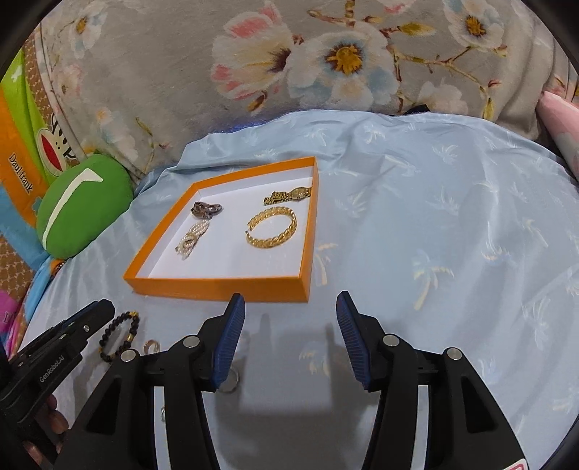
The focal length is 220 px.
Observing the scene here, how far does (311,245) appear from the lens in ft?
0.637

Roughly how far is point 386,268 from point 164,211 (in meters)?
0.370

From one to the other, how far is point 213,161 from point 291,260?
289 mm

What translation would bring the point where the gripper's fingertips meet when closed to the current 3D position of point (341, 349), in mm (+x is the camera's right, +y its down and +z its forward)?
(31, 32, 2)

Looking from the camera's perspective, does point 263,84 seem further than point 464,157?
Yes

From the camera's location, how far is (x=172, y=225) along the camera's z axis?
0.287 meters

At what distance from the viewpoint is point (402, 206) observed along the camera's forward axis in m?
0.212

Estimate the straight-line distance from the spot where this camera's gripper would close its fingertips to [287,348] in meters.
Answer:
0.037

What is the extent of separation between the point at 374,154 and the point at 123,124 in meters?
0.577

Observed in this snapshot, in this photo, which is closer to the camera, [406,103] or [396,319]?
[396,319]

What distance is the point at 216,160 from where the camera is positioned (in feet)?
1.260

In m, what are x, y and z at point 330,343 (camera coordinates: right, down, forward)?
(0.026, 0.066, 0.136)

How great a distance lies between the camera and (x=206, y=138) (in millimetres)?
405

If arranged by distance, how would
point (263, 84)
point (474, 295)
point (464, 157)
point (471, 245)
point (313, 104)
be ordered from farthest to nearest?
point (313, 104) > point (263, 84) > point (464, 157) > point (471, 245) > point (474, 295)

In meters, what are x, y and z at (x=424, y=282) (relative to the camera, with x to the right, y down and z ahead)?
(0.102, 0.030, 0.148)

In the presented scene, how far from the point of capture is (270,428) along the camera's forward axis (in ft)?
0.325

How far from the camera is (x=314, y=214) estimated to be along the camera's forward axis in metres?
0.222

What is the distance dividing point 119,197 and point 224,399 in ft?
1.875

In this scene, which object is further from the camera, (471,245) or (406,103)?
(406,103)

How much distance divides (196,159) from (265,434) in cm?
46.0

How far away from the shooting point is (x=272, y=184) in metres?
0.319

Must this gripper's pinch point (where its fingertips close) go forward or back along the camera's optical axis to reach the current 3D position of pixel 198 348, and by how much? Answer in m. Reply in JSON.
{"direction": "back", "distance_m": 0.058}

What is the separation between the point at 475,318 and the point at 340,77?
42.5 cm

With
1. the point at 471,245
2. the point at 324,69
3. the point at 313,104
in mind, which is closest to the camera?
the point at 471,245

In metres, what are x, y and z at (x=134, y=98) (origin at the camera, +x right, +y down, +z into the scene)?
(-0.363, -0.334, 0.339)

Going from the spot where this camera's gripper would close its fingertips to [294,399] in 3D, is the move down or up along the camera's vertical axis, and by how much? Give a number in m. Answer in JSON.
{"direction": "down", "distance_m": 0.058}

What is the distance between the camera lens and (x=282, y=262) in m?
0.203
